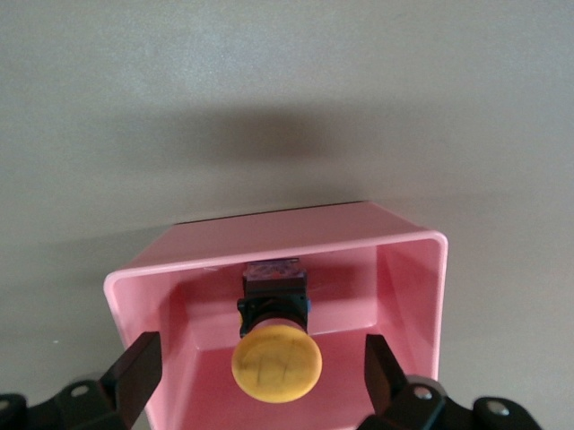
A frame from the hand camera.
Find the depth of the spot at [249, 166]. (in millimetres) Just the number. 199
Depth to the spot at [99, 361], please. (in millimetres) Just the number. 232
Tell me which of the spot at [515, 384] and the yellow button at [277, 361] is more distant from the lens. spot at [515, 384]
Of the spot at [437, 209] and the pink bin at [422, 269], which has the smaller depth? pink bin at [422, 269]
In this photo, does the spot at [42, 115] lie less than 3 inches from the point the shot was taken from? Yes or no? no
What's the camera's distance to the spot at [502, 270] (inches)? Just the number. 9.5
